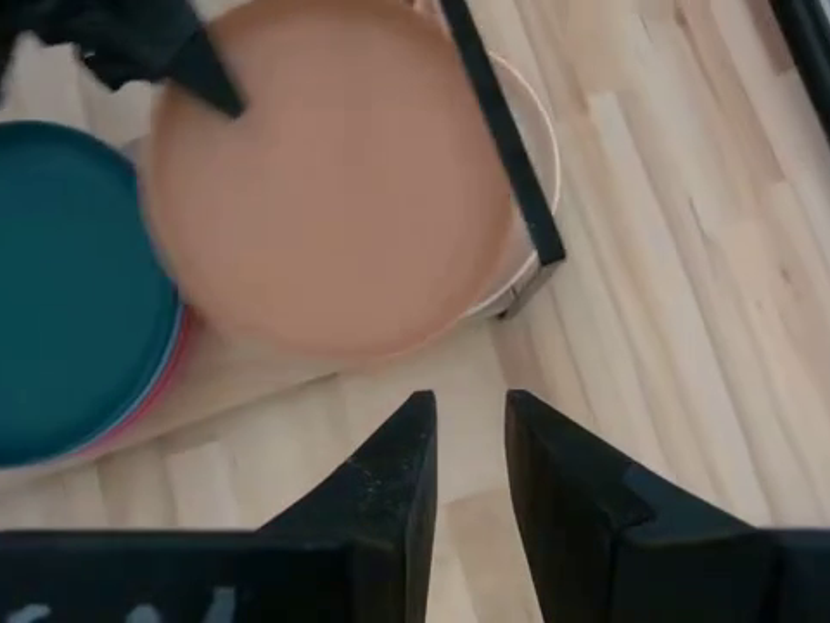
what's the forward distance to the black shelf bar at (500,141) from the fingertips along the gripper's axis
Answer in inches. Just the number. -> 5.8
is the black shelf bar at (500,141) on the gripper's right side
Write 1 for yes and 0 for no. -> 1
